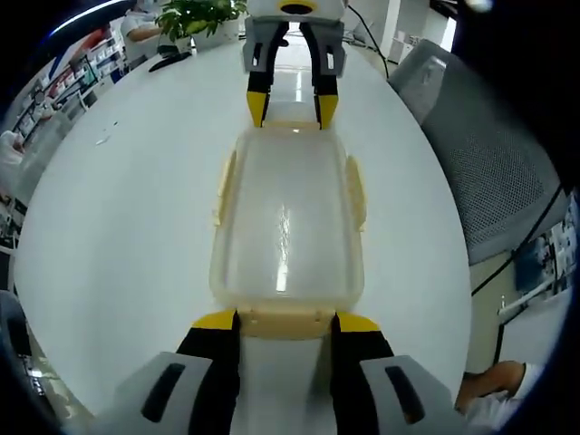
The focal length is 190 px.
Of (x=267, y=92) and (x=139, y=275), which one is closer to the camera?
(x=139, y=275)

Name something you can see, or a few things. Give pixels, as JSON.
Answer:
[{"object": "white table", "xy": [117, 235]}, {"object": "grey mesh chair", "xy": [494, 145]}, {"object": "potted plant", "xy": [202, 14]}, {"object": "clear plastic container", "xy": [285, 227]}]

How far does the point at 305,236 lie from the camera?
0.140m

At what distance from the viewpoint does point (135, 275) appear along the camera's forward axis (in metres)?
0.130

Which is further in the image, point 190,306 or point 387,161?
point 387,161

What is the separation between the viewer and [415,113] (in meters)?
0.280

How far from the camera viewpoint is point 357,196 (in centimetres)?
15.4

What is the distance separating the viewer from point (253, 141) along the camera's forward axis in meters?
0.177

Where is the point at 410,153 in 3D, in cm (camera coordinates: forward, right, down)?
(20.0, 16.4, -9.3)

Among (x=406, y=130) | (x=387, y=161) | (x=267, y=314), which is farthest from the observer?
(x=406, y=130)

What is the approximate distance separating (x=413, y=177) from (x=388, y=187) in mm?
48

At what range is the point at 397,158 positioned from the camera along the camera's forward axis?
0.635 ft

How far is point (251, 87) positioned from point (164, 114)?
19.6cm

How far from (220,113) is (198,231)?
17.3cm

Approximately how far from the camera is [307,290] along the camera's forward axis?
125 millimetres

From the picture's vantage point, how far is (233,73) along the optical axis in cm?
28.9

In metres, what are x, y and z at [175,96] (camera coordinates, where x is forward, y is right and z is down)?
(0.259, -0.212, -0.245)

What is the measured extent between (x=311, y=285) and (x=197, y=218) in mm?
109
